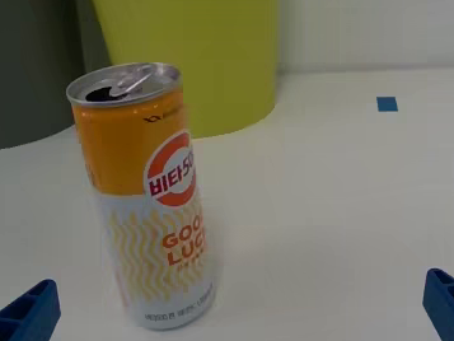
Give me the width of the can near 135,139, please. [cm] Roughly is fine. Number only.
5
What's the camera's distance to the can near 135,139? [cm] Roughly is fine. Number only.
21
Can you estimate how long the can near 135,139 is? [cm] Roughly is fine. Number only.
14
